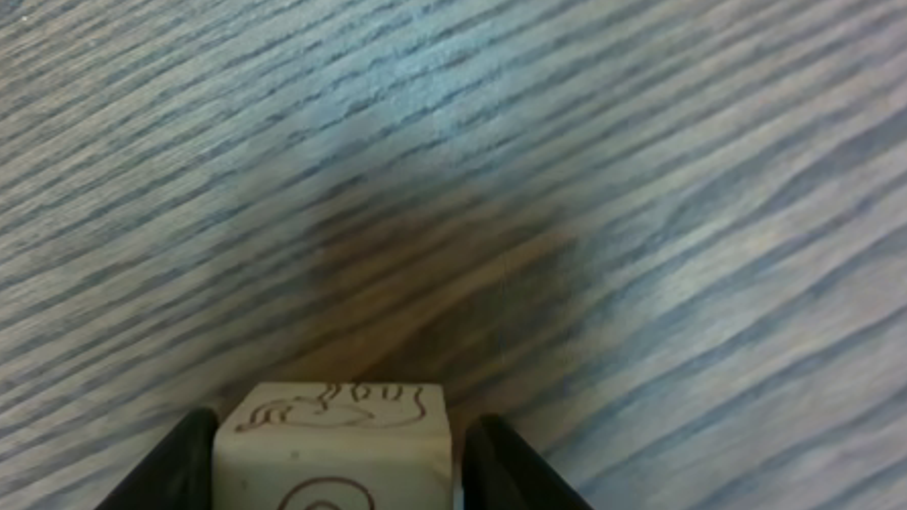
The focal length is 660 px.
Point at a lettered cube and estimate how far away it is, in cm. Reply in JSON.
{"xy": [334, 472], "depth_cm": 7.8}
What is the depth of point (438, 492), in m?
0.077
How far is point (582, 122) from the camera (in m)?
0.109
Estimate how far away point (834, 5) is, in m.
0.106
